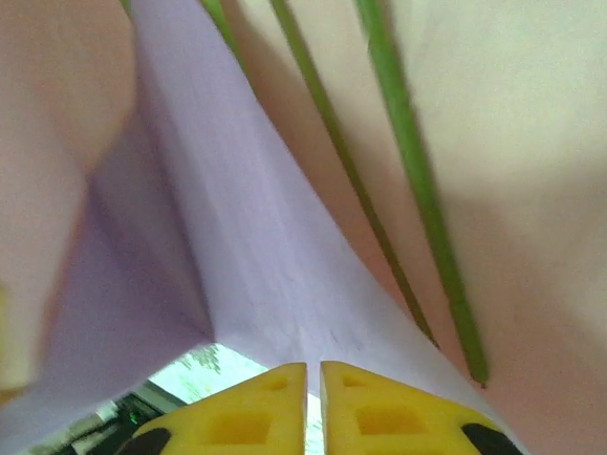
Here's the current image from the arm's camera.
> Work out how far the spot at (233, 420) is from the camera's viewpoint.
About 2.8 inches.
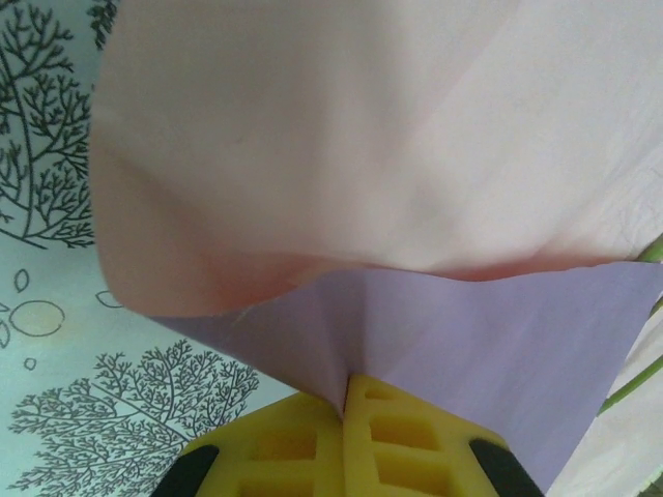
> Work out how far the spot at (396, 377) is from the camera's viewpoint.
About 5.5 inches.
